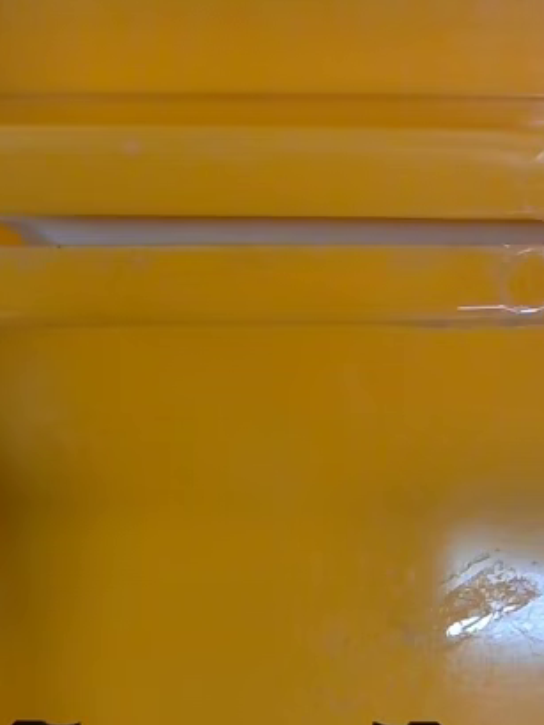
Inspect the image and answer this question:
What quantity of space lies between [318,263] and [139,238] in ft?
0.106

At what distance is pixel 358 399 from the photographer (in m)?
0.209

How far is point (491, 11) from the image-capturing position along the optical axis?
17.5 centimetres

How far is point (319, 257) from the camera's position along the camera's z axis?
0.407 ft

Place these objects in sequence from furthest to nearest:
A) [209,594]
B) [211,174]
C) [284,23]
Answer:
[209,594], [284,23], [211,174]

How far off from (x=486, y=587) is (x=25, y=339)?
169mm

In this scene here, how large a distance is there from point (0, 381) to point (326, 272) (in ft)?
0.392

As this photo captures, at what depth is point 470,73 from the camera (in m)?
0.180

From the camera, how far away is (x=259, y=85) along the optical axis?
0.177 metres

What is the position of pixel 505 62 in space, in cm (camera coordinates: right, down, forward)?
(5.7, -7.4, 18.0)

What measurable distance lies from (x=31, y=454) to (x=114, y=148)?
120mm

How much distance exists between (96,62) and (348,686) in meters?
0.216

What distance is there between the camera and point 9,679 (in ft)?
0.785

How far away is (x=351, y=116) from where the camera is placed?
0.171 metres

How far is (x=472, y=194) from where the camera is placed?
0.414 feet

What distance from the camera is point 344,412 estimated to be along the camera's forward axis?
210mm

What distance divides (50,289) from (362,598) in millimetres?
159

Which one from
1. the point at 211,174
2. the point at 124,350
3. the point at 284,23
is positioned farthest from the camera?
the point at 124,350

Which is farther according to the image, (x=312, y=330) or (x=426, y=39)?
(x=312, y=330)

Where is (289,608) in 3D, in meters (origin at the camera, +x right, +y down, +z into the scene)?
(0.006, 0.084, 0.234)

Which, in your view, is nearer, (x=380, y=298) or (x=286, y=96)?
(x=380, y=298)

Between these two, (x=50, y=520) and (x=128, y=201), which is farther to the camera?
(x=50, y=520)

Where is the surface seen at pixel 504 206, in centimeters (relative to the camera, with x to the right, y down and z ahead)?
(4.1, -2.7, 12.7)
